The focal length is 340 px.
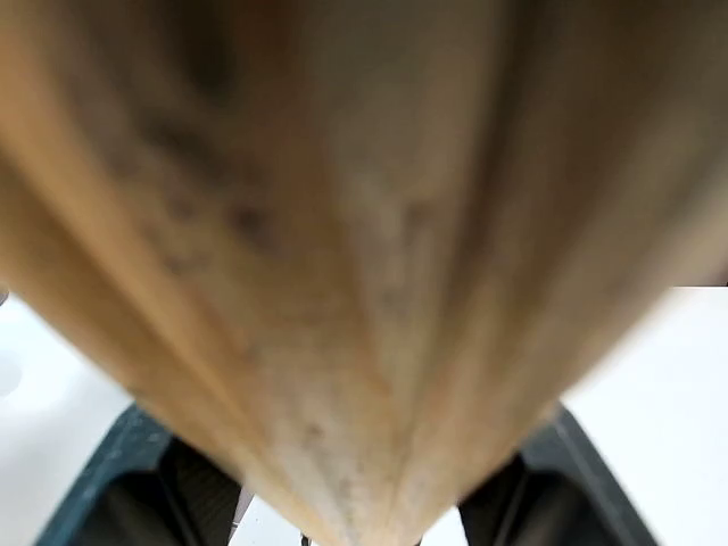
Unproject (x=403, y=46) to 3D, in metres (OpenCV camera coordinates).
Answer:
(0.007, -0.033, 0.046)

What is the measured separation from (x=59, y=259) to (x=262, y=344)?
34 mm

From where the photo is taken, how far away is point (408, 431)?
0.176ft

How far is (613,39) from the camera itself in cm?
5.1

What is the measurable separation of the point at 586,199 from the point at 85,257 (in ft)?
0.25

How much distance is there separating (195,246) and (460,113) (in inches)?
1.67

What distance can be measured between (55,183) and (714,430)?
616mm

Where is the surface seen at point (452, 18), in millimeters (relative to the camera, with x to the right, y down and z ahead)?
(13, -37, 46)

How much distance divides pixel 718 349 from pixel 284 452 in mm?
731

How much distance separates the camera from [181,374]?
53 millimetres

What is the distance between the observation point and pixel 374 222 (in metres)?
0.05

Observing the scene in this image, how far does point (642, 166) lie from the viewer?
2.22 inches

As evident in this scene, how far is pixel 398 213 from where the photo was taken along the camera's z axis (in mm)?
49

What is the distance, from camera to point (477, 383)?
0.05 metres

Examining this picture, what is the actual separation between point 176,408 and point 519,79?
70 mm

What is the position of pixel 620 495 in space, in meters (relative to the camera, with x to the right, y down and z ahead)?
(0.037, 0.028, 0.048)

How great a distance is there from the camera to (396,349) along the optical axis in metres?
0.05

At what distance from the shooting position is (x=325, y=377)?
51 mm
